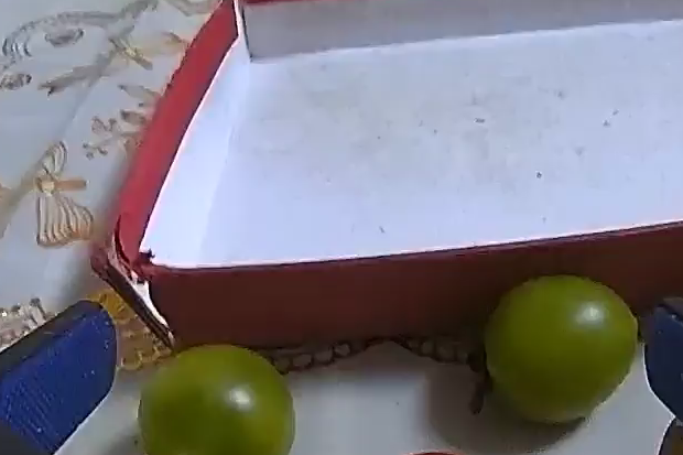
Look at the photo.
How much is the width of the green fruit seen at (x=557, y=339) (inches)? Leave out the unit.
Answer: 1.3
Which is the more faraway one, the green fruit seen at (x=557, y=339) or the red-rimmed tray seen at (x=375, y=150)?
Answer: red-rimmed tray
